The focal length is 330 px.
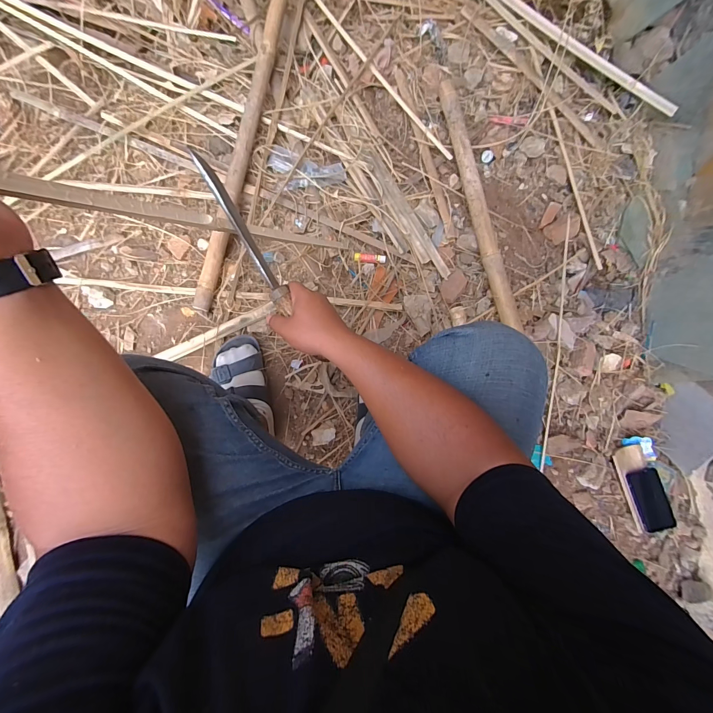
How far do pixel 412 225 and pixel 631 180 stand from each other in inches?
23.26

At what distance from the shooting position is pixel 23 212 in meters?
0.696

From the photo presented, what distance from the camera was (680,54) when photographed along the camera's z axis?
856 millimetres

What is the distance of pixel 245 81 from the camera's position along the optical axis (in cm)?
73.8

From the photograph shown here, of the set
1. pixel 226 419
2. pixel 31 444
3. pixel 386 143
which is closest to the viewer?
pixel 31 444

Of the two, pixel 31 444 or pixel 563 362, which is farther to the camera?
pixel 563 362

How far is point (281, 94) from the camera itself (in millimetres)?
735

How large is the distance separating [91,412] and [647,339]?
3.582 ft

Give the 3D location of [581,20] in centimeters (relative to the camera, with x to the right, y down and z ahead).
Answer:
(57.7, -86.1, 84.9)

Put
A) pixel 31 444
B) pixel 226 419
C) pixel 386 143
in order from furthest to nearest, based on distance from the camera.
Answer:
1. pixel 386 143
2. pixel 226 419
3. pixel 31 444

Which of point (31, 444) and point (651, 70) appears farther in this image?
point (651, 70)

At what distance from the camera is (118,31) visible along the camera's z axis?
0.699 metres

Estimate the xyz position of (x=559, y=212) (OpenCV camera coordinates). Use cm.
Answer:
(52.6, -37.2, 86.1)

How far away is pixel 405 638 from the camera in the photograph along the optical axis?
204 millimetres

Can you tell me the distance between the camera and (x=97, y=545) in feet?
0.811

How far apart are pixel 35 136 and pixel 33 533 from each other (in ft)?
2.926

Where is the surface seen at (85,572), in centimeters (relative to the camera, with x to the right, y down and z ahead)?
(-18.6, 14.8, 22.7)

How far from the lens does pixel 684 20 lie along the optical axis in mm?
856

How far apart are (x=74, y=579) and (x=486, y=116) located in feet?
3.658

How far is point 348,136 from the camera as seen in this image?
2.566 ft

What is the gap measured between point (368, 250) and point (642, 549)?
39.01 inches

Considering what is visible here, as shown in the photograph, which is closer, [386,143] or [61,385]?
[61,385]

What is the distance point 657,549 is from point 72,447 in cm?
116.4
